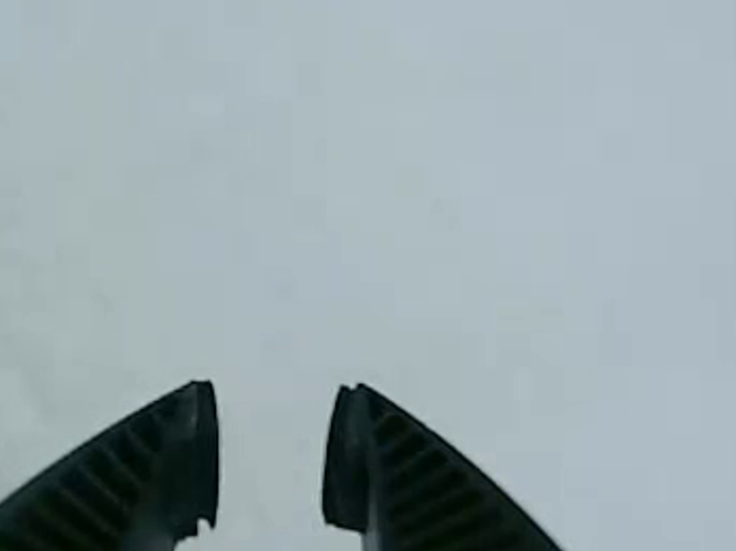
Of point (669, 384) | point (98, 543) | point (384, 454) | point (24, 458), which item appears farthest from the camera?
point (669, 384)

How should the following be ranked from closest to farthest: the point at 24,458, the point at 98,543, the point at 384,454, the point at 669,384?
the point at 98,543
the point at 384,454
the point at 24,458
the point at 669,384

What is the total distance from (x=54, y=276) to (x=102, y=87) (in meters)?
0.063

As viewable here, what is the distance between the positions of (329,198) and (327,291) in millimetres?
30

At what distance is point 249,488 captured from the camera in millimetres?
257

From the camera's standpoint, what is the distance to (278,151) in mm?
293

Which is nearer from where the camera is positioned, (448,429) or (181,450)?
(181,450)

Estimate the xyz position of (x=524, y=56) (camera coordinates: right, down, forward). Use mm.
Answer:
(51, -71, 319)

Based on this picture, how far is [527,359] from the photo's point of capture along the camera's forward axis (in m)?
0.283

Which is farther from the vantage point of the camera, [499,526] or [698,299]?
[698,299]

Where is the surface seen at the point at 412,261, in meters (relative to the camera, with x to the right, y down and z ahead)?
(0.013, -0.004, 0.289)

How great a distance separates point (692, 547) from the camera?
27.1 cm

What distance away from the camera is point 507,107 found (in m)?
0.312

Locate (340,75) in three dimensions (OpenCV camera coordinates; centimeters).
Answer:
(-0.9, -6.4, 30.6)

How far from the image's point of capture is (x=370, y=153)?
29.9cm

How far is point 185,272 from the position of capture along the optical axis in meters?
0.275

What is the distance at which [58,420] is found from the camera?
9.99 inches

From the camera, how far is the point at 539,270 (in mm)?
294

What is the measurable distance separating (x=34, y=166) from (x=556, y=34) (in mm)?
173

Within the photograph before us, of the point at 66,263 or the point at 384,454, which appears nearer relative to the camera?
the point at 384,454

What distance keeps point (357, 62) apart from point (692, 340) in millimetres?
133

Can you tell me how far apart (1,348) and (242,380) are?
6.8cm
